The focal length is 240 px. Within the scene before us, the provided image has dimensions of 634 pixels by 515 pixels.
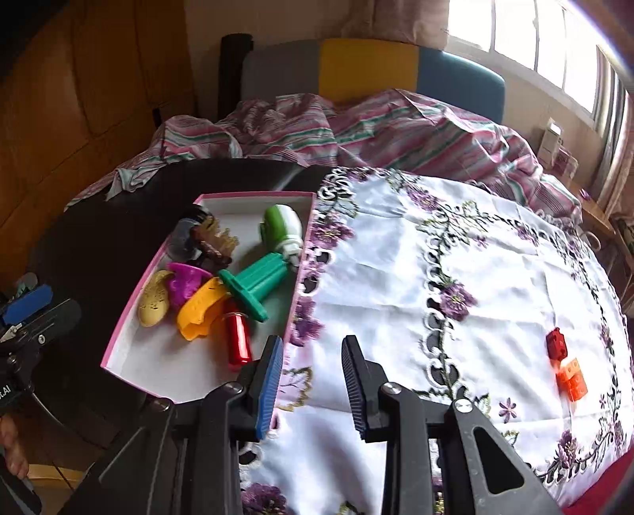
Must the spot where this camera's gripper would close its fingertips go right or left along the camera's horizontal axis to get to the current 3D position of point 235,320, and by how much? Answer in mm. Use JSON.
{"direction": "left", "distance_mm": 71}

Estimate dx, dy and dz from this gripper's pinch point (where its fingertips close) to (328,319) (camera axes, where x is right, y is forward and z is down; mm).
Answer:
(16, 112, 6)

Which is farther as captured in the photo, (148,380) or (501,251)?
(501,251)

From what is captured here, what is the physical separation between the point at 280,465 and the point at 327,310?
15.8cm

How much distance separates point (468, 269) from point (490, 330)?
0.312 feet

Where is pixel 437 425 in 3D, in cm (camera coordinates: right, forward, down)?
(4.2, 6.2, 5.0)

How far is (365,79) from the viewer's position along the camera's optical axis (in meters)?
0.673

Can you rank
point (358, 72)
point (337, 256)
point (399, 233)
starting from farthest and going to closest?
point (358, 72) → point (399, 233) → point (337, 256)

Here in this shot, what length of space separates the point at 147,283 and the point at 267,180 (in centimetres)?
30.2

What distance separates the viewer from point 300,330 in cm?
23.2

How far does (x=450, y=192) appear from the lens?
15.82 inches

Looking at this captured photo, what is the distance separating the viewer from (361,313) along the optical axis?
0.246m

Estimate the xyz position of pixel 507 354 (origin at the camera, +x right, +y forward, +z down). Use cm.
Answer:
(22.8, 20.4, 9.0)

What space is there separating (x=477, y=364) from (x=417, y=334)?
7.9 cm

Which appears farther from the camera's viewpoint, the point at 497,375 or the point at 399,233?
the point at 399,233

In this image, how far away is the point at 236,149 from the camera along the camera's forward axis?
1.856ft

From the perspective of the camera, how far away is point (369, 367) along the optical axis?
0.302 feet

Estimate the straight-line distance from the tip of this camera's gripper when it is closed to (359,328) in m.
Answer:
0.117

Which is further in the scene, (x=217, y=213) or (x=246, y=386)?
(x=217, y=213)

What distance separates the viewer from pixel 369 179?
41.9cm

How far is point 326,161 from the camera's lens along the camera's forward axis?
1.933ft

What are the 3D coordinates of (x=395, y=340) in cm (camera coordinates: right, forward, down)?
(8.4, 22.6, 6.4)

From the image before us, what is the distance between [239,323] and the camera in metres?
0.212

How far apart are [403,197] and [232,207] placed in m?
0.285

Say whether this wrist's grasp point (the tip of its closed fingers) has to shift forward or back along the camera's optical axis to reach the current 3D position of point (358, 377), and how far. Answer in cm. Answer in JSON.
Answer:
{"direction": "back", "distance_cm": 4.4}

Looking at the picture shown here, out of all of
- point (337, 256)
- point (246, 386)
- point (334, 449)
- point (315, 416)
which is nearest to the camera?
point (246, 386)

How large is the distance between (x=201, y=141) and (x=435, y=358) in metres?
0.780
